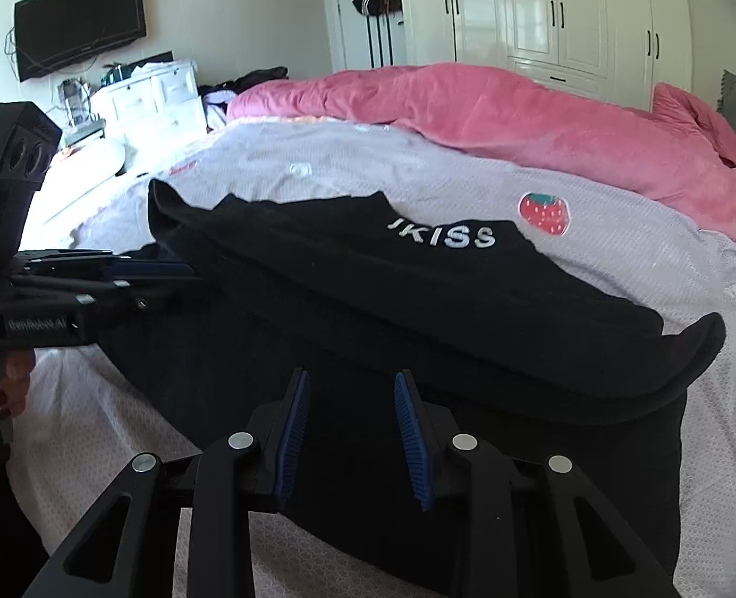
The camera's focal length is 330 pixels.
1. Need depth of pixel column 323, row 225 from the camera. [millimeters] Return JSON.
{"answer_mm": 285}
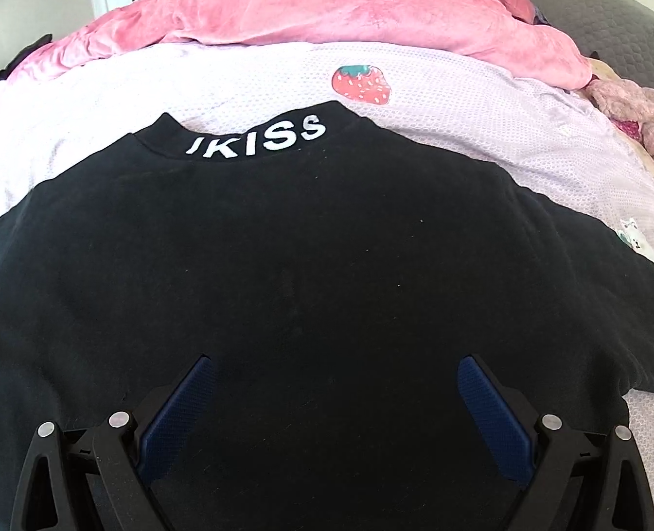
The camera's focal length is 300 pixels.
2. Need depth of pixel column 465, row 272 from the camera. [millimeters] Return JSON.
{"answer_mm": 135}
